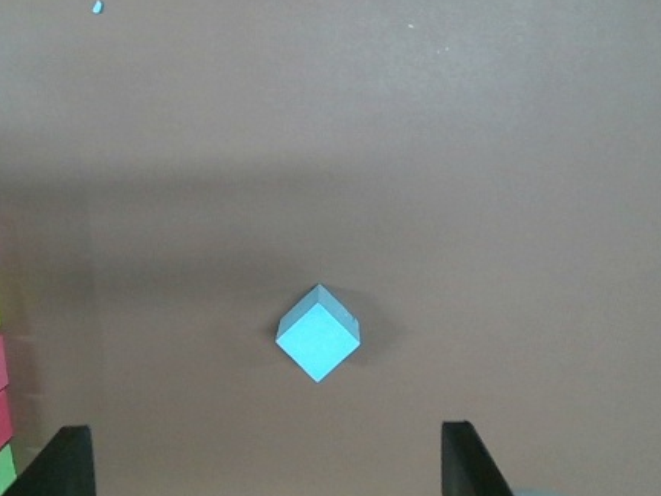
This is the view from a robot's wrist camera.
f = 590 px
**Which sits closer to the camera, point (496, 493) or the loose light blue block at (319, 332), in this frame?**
Point (496, 493) is nearer the lens.

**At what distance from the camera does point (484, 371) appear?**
It's roughly 64.1 centimeters from the lens.

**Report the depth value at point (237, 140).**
58.8 centimeters or so.

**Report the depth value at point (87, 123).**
Roughly 58.7 centimeters from the viewpoint.

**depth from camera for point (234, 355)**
Close to 64.4 centimeters.

